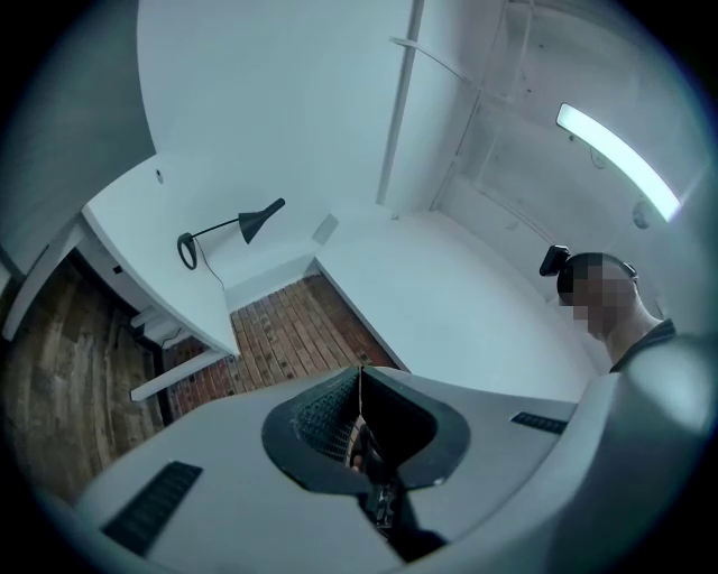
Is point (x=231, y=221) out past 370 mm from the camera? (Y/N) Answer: Y.
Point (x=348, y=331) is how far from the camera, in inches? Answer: 38 in.
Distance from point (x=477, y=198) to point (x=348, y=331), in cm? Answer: 174 cm.
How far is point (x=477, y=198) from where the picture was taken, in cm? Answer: 138 cm.
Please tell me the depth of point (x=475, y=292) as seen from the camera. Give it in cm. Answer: 108 cm.
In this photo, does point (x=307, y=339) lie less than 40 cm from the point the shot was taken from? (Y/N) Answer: N.
